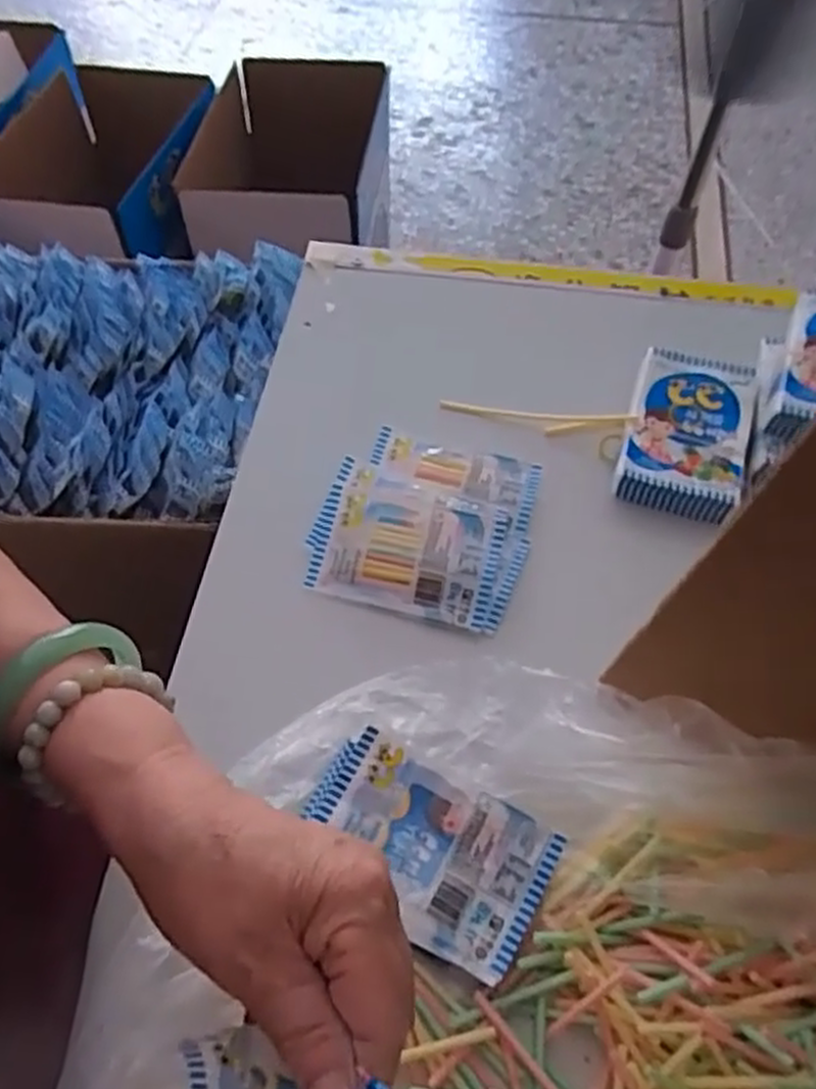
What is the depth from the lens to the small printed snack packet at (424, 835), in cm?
36.6
